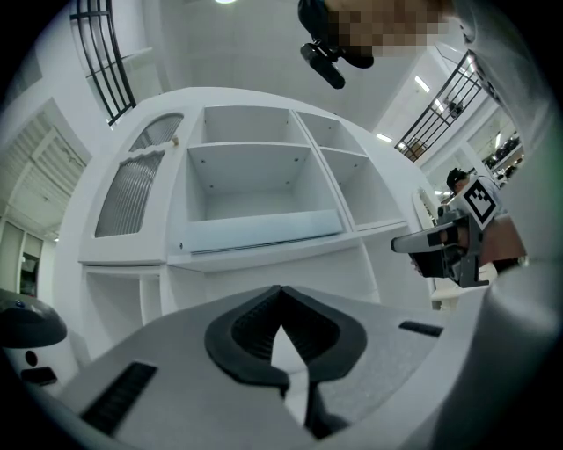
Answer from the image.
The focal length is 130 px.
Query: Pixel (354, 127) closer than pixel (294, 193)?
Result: Nope.
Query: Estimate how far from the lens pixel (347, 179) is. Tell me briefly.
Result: Depth: 24.2 in.
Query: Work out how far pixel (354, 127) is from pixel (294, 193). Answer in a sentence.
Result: It comes to 58.3 in.
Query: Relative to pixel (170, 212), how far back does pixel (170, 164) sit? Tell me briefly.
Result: By about 1.4 in.
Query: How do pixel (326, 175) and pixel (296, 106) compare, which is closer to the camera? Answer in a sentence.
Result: That would be pixel (326, 175).
